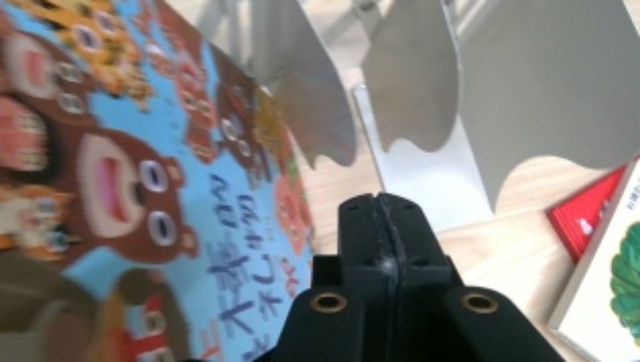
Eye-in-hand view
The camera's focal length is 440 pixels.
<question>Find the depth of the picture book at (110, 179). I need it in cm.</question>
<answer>13.4</answer>
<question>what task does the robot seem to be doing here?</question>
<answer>handling or shelving books</answer>
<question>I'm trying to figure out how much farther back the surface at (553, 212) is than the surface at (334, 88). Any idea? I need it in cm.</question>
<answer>13.8</answer>
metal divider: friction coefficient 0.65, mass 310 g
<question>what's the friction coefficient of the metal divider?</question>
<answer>The metal divider's friction coefficient is 0.65.</answer>
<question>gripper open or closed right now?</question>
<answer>looks closed</answer>
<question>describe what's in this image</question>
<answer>A black gripper points at a pale wood-look surface with grey metal dividers, a colorful book with cartoon animals on the left, and a red item and a white book with a green picture on the right.</answer>
